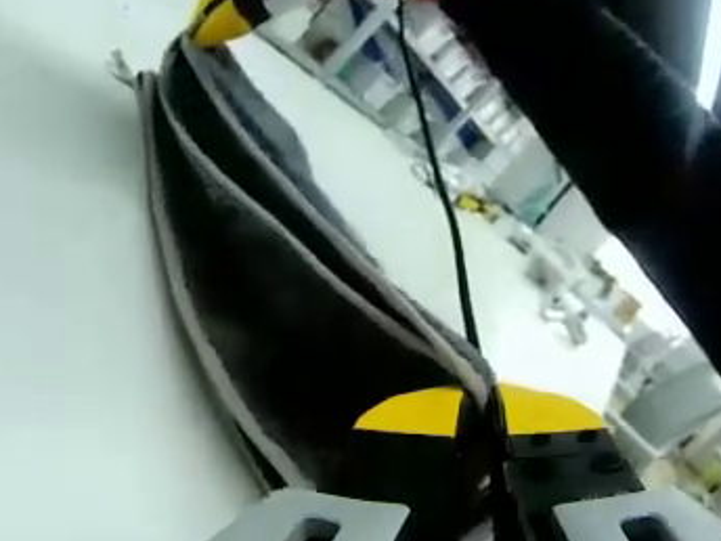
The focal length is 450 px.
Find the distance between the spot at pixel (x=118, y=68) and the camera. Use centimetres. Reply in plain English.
The estimated depth of the spot at pixel (x=118, y=68) from the camera is 28.2 centimetres.
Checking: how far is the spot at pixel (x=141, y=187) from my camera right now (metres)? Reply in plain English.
The range from the camera to the spot at pixel (x=141, y=187) is 0.216 metres.
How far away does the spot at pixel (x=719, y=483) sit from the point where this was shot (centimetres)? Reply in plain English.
From where the picture was taken, the spot at pixel (x=719, y=483) is about 301.1 centimetres away.
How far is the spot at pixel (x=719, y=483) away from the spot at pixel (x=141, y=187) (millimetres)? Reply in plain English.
The spot at pixel (x=719, y=483) and the spot at pixel (x=141, y=187) sit about 5034 millimetres from each other.
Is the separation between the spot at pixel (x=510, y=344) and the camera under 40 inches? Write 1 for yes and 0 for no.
1
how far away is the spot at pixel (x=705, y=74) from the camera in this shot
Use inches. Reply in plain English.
Seen from the camera, the spot at pixel (x=705, y=74) lies at a depth of 87.2 inches.
